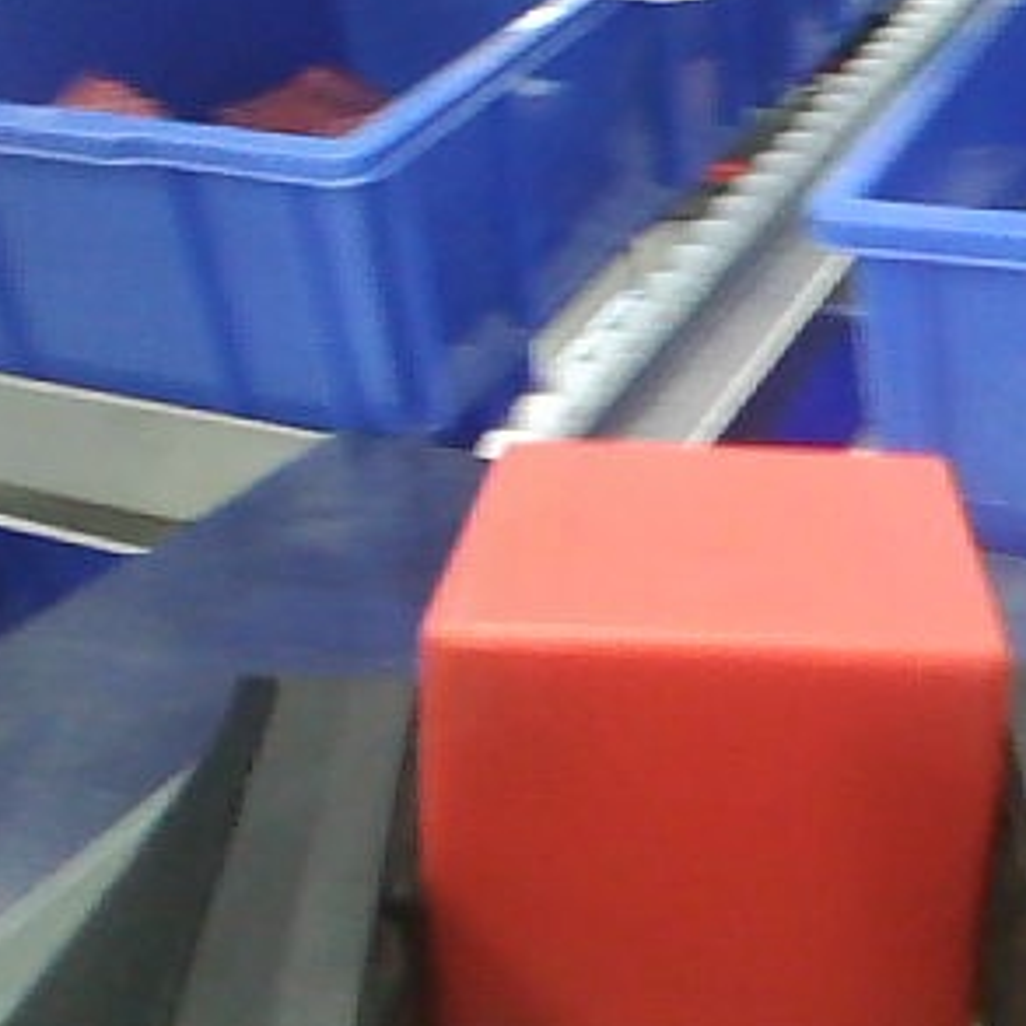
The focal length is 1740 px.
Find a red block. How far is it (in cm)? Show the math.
Position in the image: (709, 779)
Edge pixels: (420, 772), (997, 804)
Span in the image = √((997 − 420)² + (804 − 772)²) = 578 px
Physical span ≈ 3.4 cm
Depth = focal length × physical span / span in the image = 1740 × 3.4 / 578 = 10.2 cm
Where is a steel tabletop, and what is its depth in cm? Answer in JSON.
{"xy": [110, 698], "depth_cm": 60.2}
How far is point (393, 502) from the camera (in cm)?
72.6
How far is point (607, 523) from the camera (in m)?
0.111
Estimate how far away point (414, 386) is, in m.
0.781
